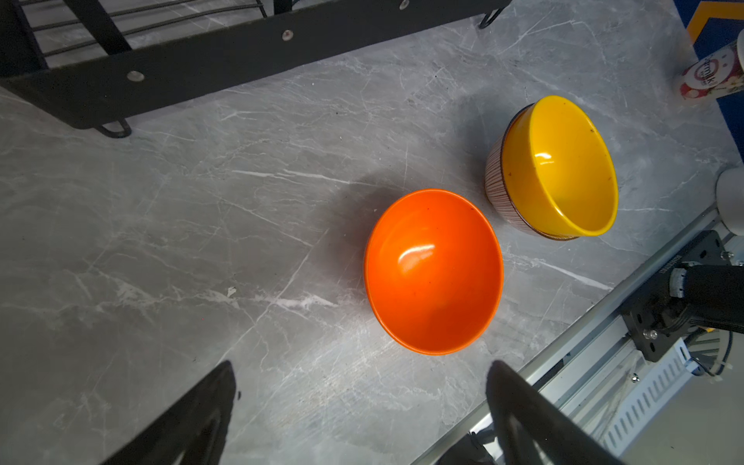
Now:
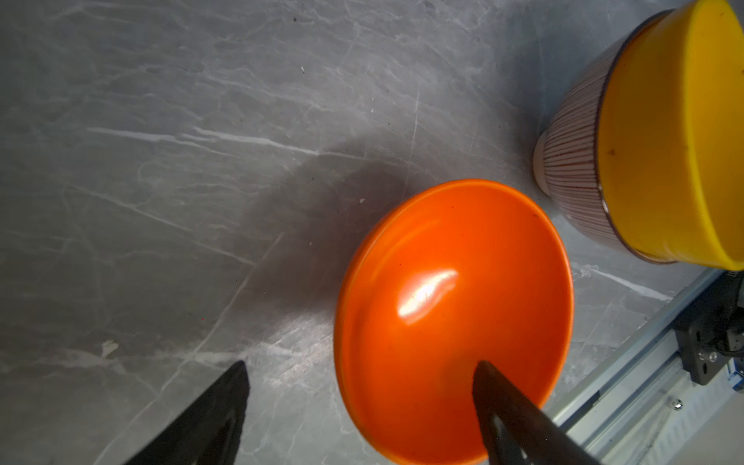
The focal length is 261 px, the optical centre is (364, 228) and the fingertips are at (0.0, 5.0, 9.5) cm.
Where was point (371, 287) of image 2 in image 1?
[382, 253]
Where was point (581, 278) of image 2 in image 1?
[531, 268]
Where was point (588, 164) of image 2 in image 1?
[500, 181]
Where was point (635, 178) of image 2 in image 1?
[521, 187]
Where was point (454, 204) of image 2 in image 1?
[424, 203]
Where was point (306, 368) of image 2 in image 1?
[341, 315]
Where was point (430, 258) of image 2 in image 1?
[417, 240]
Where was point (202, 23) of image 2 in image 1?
[290, 117]
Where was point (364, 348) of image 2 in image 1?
[379, 287]
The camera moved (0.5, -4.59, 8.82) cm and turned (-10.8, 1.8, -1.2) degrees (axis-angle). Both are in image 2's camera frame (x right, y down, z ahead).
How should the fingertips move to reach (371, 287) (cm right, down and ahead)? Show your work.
In image 1: (382, 253)
Lens distortion: small
With the camera's turn undone = (382, 253) rotated by (10.8, -1.8, 1.2) degrees = (374, 204)
Shift in y = 204 - 287 = -83 px
Pixels from centre = 204 - 228 = -24 px
Depth = (focal length × move down - pixels from centre × move ahead) / shift = (261 × (-4.59) - (-24) × 8.82) / (-83) = (-1197.99 - (-211.68)) / (-83) = -986.31 / (-83) = 11.9 cm
Right of the camera ≈ 0.3 cm
Down from the camera ≈ 2.5 cm
From the fingertips = (right, down, depth) - fingertips = (0.3, 2.5, 11.9) - (0.0, 5.0, 9.5) = (0.3, -2.5, 2.4) cm
Between the fingers? no
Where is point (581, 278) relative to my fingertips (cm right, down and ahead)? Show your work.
In image 1: (531, 268)
Lens distortion: small
With the camera's turn undone = (531, 268) rotated by (10.8, -1.8, 1.2) degrees = (517, 221)
Shift in x = 517 - 581 = -64 px
Pixels from centre = 517 - 364 = 153 px
Depth = (focal length × move right - pixels from centre × move ahead) / shift = (261 × 0.5 - 153 × 8.82) / (-64) = (130.5 - 1349.46) / (-64) = -1218.96 / (-64) = 19.0 cm
Right of the camera ≈ 15.8 cm
Down from the camera ≈ 3.5 cm
From the fingertips = (right, down, depth) - fingertips = (15.8, 3.5, 19.0) - (0.0, 5.0, 9.5) = (15.8, -1.5, 9.5) cm
Between the fingers? no
